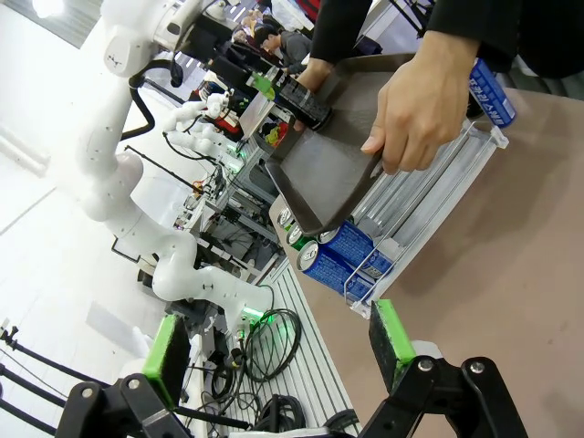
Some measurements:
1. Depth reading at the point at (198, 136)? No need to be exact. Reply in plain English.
The camera is 266 cm from the point at (198, 136).
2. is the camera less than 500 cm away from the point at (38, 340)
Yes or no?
Yes.
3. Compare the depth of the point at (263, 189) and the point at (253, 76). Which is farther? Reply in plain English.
It would be the point at (263, 189).
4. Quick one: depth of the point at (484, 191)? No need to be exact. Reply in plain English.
The camera is 45 cm from the point at (484, 191).
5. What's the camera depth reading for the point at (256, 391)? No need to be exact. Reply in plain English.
Roughly 89 cm.
